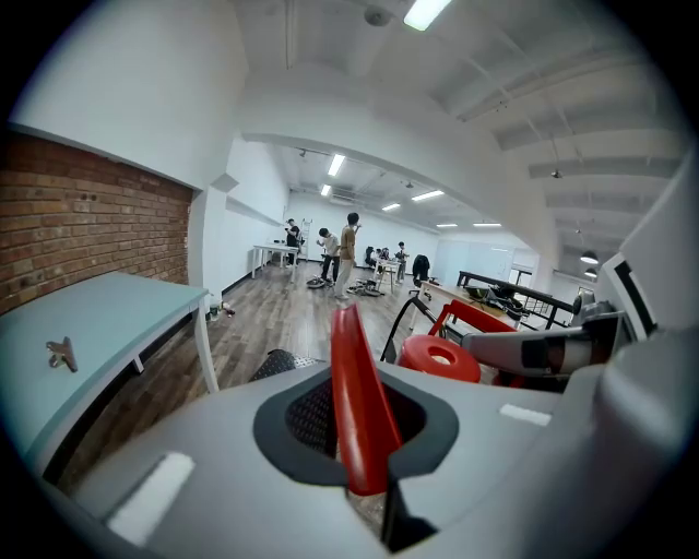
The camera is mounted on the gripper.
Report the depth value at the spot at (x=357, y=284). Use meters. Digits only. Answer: 4.40
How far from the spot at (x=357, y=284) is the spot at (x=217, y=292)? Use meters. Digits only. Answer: 3.28
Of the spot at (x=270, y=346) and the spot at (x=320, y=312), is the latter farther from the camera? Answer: yes
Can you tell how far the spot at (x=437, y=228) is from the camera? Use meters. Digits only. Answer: 6.64
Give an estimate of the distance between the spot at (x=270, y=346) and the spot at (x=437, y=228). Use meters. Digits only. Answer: 7.62
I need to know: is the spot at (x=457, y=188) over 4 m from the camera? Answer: no
